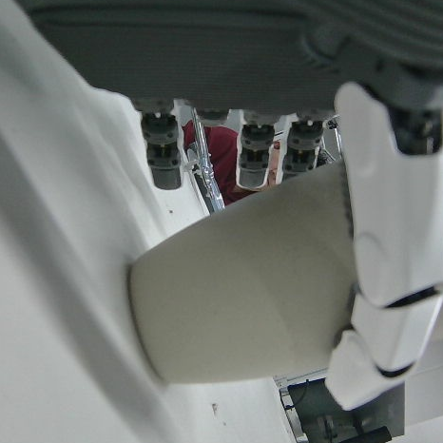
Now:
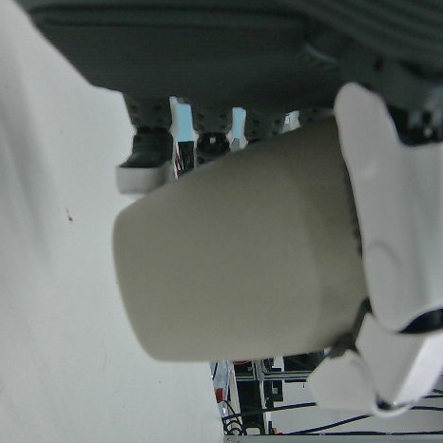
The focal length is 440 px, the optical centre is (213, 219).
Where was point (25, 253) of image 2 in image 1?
hidden
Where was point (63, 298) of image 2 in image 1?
hidden
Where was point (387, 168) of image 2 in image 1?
moved
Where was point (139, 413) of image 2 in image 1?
hidden
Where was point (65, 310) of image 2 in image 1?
hidden
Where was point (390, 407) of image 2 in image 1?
on the gripper
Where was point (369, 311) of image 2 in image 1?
on the gripper
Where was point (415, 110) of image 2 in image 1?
on the gripper
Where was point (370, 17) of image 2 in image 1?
on the gripper
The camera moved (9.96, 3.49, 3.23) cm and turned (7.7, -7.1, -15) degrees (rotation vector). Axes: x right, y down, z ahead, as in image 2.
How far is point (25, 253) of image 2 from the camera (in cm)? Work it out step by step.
Match in image 1: hidden, so can't triangulate
Depth ≈ 23.8 cm
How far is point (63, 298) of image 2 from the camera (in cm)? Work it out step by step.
Match in image 1: hidden, so can't triangulate
Depth ≈ 27.4 cm
